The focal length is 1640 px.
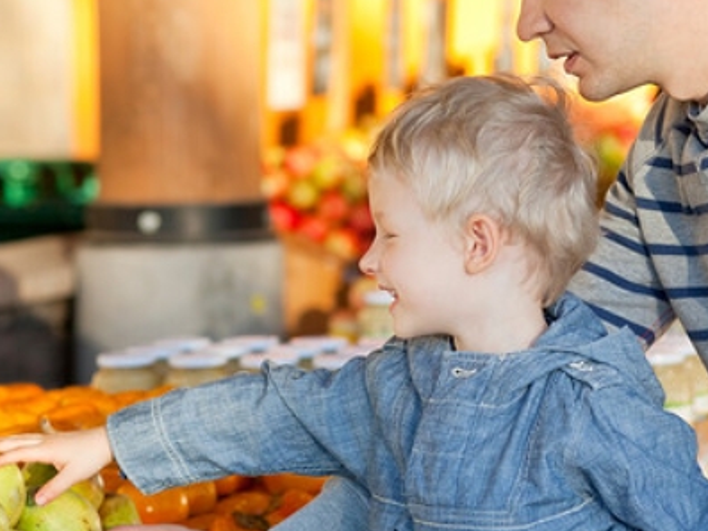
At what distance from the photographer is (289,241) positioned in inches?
322

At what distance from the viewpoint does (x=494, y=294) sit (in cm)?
182

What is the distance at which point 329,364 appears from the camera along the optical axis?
11.2 ft

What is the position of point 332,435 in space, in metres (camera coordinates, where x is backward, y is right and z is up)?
(-2.04, -0.03, -0.21)

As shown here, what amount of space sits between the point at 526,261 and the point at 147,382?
6.17 feet

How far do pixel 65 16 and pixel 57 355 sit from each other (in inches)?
285

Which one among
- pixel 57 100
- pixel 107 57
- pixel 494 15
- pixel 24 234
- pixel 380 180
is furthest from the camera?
pixel 57 100

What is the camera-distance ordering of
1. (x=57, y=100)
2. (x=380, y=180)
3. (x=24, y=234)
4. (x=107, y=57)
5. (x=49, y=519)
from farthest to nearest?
(x=57, y=100) > (x=24, y=234) > (x=107, y=57) > (x=49, y=519) > (x=380, y=180)

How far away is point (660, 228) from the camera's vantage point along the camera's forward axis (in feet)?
7.35

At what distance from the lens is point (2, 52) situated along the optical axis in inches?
475

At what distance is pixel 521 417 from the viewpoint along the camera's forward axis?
176 cm

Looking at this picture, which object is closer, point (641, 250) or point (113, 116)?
point (641, 250)

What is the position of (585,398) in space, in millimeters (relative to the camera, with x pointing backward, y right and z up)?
(-1740, 247, -142)

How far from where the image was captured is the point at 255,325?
19.5 feet

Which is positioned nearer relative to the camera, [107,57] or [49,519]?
[49,519]

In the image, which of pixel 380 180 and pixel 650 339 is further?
pixel 650 339

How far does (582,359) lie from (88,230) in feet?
14.6

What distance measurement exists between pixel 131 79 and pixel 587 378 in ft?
14.2

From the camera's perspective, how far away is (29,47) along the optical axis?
12.3 meters

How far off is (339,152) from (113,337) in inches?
138

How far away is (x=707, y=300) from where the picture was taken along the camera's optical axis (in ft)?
7.12

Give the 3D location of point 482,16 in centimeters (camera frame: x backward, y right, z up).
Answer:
(-1043, 82, 158)

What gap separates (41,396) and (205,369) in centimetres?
44
